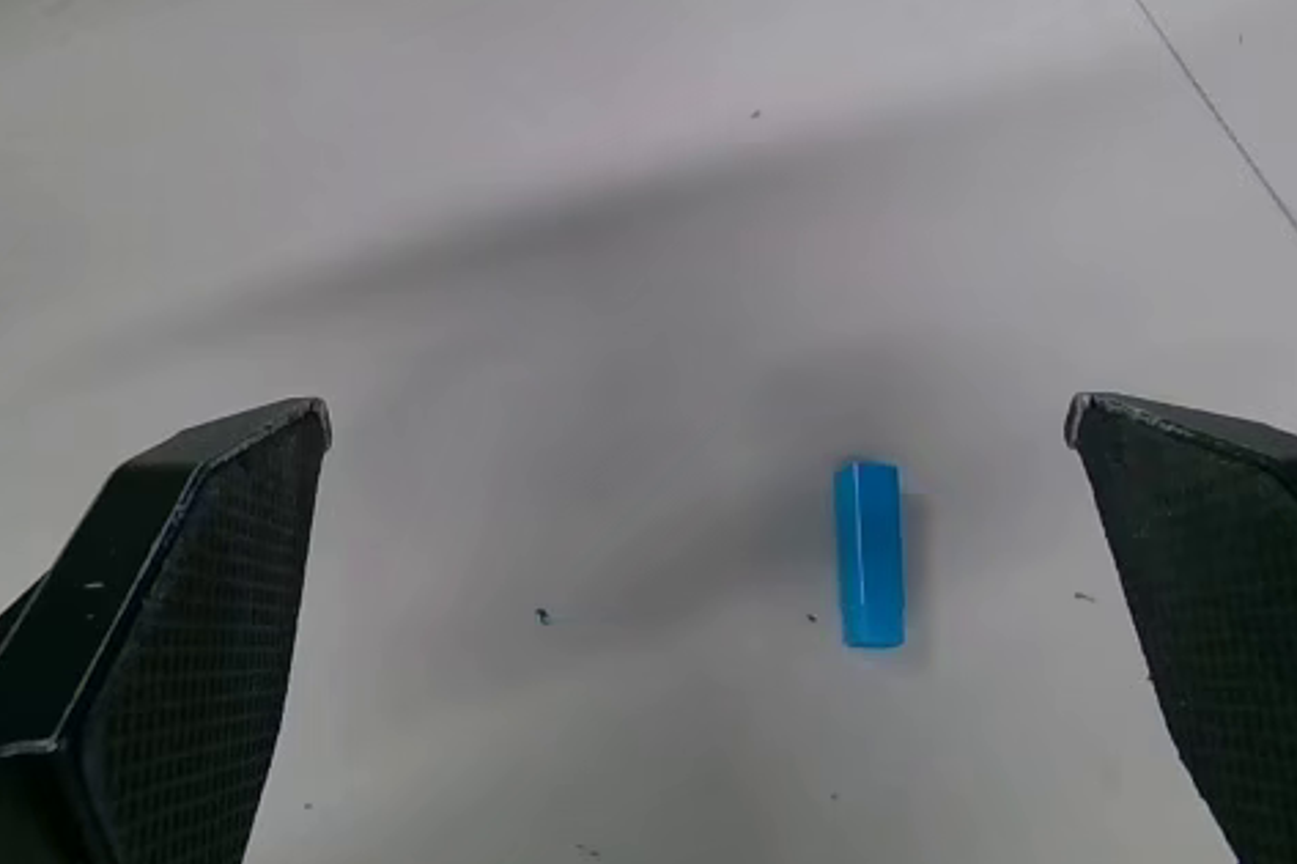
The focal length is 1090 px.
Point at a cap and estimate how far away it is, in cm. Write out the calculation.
Position in the image: (870, 552)
Edge pixels: (867, 461), (874, 647)
Size in the image = √((874 - 867)² + (647 - 461)²) = 186 px
Actual size ≈ 3.5 cm
Distance from the camera = focal length × actual size / size in the image = 1090 × 3.5 / 186 = 20.5 cm
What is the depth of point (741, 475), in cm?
20.2
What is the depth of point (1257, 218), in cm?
26.6
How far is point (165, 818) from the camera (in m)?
0.066
